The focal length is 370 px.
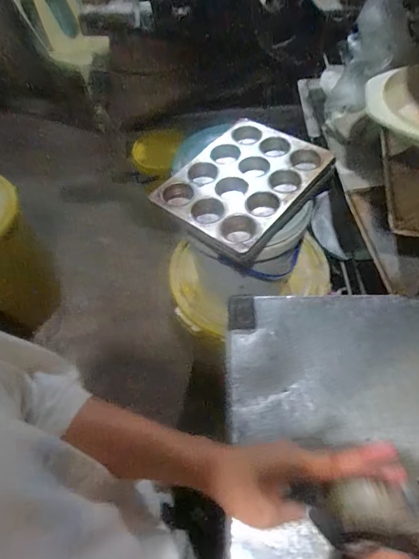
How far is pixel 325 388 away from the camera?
0.547 m

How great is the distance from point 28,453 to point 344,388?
1.423ft

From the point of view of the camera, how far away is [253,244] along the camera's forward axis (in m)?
0.661

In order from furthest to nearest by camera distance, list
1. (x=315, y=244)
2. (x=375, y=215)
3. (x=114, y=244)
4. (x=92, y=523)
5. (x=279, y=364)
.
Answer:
1. (x=114, y=244)
2. (x=315, y=244)
3. (x=375, y=215)
4. (x=279, y=364)
5. (x=92, y=523)

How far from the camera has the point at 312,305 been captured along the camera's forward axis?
628 millimetres

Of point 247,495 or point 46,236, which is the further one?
point 46,236

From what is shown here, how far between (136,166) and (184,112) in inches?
21.55

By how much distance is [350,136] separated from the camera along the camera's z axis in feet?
3.191

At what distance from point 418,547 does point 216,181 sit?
0.629 metres

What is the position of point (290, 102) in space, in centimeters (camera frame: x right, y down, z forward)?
(42.0, -91.4, 192.2)

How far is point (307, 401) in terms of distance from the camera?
0.537 metres

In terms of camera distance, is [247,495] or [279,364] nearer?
[247,495]

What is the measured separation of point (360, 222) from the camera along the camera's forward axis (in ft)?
2.888

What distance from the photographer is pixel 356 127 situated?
3.131ft

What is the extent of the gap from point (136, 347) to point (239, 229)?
1018 millimetres

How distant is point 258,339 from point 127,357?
1080 millimetres

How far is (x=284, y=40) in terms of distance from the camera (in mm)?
1561

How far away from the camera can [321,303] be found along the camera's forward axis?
2.064 feet

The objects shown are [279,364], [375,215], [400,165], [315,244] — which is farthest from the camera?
[315,244]

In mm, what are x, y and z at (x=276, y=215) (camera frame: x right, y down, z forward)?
(125, -119, 692)

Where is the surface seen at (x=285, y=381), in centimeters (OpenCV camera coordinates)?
(11.4, 15.2, 55.4)

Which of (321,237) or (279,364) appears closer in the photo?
(279,364)

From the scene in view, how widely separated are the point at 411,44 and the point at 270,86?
101.2 centimetres
